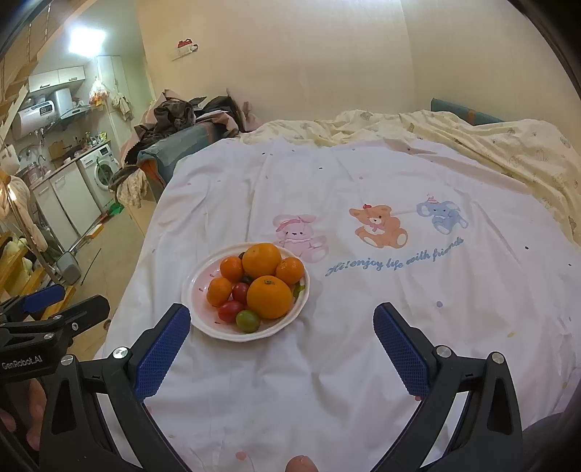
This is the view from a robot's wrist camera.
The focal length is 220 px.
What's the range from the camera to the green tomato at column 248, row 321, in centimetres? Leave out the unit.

27.7

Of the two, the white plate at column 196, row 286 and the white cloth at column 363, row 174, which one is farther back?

white cloth

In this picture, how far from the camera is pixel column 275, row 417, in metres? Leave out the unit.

0.187

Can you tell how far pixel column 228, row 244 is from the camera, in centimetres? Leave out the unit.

43.3

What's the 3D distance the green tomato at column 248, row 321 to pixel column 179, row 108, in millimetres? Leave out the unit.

903

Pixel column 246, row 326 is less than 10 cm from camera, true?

No

